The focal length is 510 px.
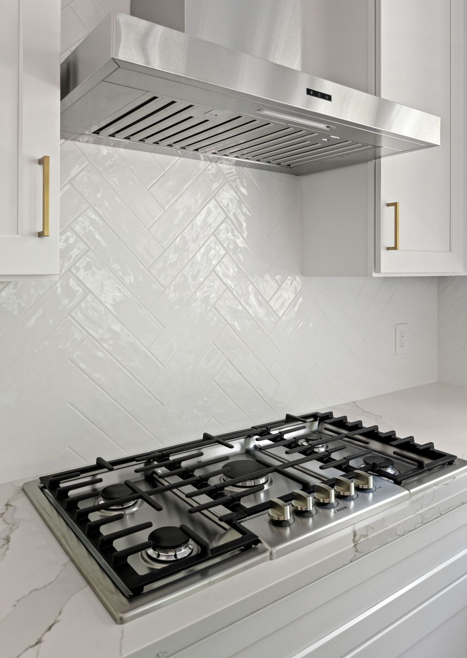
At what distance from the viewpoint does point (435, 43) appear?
1567mm

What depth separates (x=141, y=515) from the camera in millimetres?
1040

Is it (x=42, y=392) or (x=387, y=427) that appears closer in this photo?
(x=42, y=392)

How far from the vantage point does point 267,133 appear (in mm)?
1178

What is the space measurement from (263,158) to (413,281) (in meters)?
0.97

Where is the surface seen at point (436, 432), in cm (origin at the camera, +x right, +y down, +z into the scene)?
(62, 32, 157)

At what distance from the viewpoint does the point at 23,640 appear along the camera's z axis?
26.9 inches

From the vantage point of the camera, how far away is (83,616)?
727 millimetres

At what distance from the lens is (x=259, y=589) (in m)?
0.80

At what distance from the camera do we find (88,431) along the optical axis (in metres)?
1.29

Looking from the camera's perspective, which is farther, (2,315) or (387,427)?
(387,427)

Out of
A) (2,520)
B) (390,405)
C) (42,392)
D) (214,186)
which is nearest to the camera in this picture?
(2,520)

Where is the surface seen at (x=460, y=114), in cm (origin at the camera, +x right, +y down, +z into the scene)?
(75, -71, 170)

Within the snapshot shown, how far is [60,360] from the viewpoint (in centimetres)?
124

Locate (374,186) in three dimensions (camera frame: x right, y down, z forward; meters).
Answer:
(0.40, -0.40, 1.46)

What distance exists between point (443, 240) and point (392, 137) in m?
0.55

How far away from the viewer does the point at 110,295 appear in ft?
4.26

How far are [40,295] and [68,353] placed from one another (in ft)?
0.50

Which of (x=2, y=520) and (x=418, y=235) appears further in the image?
(x=418, y=235)

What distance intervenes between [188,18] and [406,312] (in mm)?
1408

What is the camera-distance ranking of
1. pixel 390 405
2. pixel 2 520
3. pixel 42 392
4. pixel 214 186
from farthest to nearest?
pixel 390 405
pixel 214 186
pixel 42 392
pixel 2 520

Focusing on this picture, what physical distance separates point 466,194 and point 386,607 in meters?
1.33

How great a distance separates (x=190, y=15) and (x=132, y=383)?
0.87m
